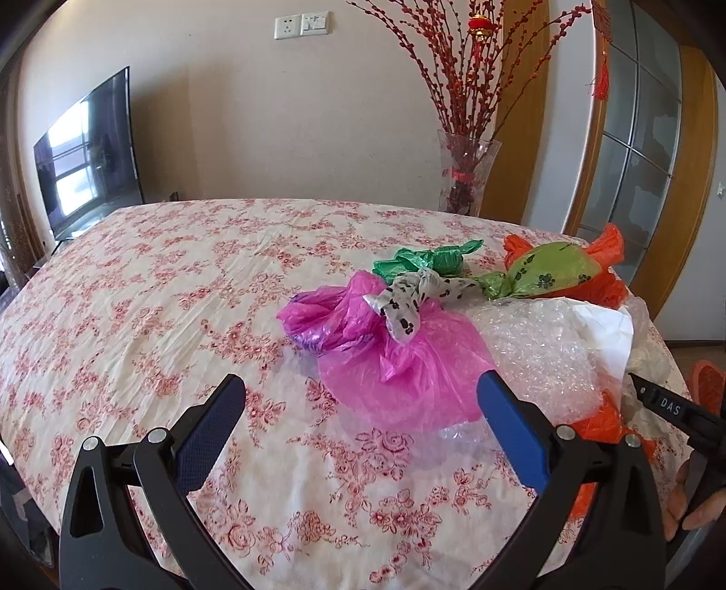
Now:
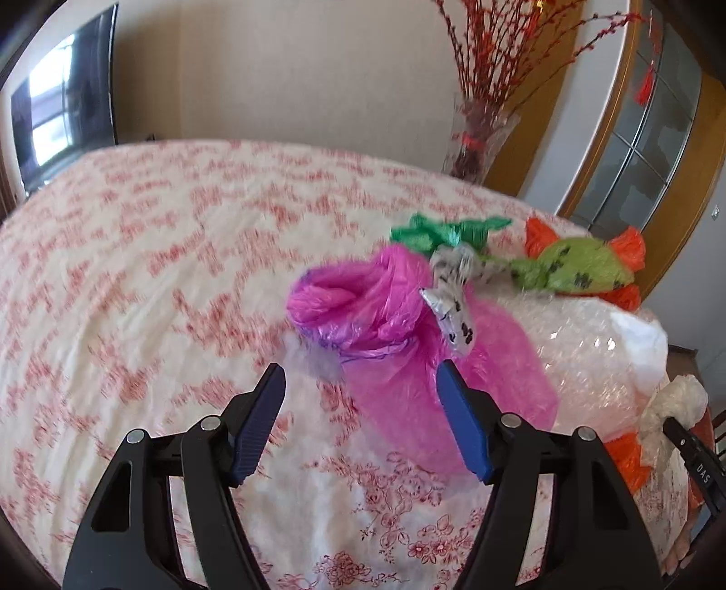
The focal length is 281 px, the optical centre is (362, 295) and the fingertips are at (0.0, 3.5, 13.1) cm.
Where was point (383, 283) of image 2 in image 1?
[347, 298]
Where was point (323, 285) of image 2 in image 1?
[303, 302]
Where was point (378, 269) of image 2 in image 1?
[345, 291]
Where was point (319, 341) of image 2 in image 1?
[304, 346]
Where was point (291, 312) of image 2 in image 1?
[284, 326]
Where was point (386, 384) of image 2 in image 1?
[345, 365]
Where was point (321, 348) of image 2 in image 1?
[309, 354]
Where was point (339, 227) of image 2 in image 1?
[333, 265]
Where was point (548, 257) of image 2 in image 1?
[516, 267]
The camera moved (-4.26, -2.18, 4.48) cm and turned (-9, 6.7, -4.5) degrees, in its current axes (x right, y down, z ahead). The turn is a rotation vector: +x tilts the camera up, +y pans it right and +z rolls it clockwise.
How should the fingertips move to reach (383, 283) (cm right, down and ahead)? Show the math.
Match in image 1: (347, 298)
Lens distortion: small
Corrected for the turn = (347, 298) rotated by (9, -6.7, 4.5) degrees = (315, 251)
Disparity in x = 315 - 383 = -68 px
Pixels from centre = 315 - 362 = -47 px
Depth = (focal length * move right - pixels from centre * move ahead) / disparity = (281 * (-4.26) - (-47) * 4.48) / (-68) = (-1197.06 - (-210.56)) / (-68) = -986.5 / (-68) = 14.5 cm
Right of the camera = (x - centre x) * depth / focal length = (383 - 362) * 14.5 / 281 = 1.1 cm
Down from the camera = (y - centre y) * depth / focal length = (283 - 295) * 14.5 / 281 = -0.6 cm
From the fingertips = (right, down, depth) - fingertips = (1.1, -0.6, 14.5) - (0.0, 3.5, 13.1) = (1.1, -4.1, 1.4) cm
Between the fingers? no
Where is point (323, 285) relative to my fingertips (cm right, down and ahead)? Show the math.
Match in image 1: (303, 302)
Lens distortion: small
Corrected for the turn = (303, 302) rotated by (9, -6.7, 4.5) degrees = (268, 251)
Disparity in x = 268 - 323 = -55 px
Pixels from centre = 268 - 362 = -94 px
Depth = (focal length * move right - pixels from centre * move ahead) / disparity = (281 * (-4.26) - (-94) * 4.48) / (-55) = (-1197.06 - (-421.12)) / (-55) = -775.94 / (-55) = 14.1 cm
Right of the camera = (x - centre x) * depth / focal length = (323 - 362) * 14.1 / 281 = -2.0 cm
Down from the camera = (y - centre y) * depth / focal length = (285 - 295) * 14.1 / 281 = -0.5 cm
From the fingertips = (right, down, depth) - fingertips = (-2.0, -0.5, 14.1) - (0.0, 3.5, 13.1) = (-2.0, -4.0, 1.0) cm
Between the fingers? no
